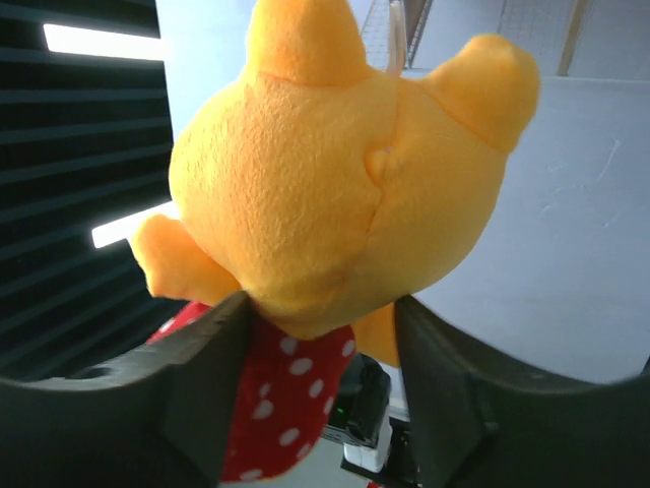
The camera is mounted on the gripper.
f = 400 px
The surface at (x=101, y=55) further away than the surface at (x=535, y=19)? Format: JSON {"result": true}
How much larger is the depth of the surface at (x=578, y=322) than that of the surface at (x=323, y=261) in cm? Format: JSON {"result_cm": 54.9}
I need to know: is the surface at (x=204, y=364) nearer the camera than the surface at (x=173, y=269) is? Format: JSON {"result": true}
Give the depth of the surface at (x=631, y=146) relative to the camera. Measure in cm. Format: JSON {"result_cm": 54.0}
